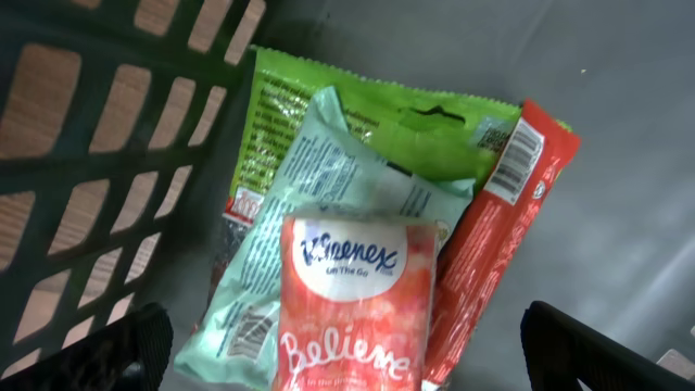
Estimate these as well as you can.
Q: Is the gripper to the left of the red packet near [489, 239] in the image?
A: yes
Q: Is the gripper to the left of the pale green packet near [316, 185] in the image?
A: no
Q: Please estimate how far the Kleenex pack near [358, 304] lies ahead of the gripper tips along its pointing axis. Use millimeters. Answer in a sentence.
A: In the gripper's forward direction, the gap from the tips to the Kleenex pack near [358, 304] measures 10 millimeters.
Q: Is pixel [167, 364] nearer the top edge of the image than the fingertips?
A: No.
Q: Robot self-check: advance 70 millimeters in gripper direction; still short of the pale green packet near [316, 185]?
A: no
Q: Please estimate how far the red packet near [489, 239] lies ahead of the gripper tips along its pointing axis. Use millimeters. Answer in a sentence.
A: Looking down the gripper's axis, the fingertips are behind the red packet near [489, 239] by 49 millimeters.
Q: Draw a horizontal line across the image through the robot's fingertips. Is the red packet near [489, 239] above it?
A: Yes.
